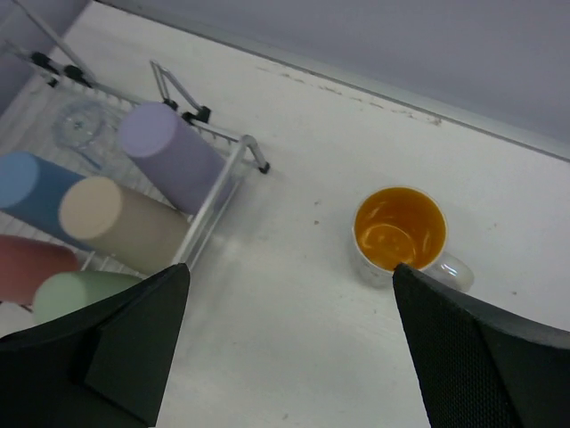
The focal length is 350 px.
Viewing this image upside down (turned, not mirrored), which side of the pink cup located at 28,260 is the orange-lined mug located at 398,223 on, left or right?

Left.

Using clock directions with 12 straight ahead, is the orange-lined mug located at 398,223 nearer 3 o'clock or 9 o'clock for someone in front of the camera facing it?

9 o'clock.

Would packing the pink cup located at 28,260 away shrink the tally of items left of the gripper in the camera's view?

Yes.

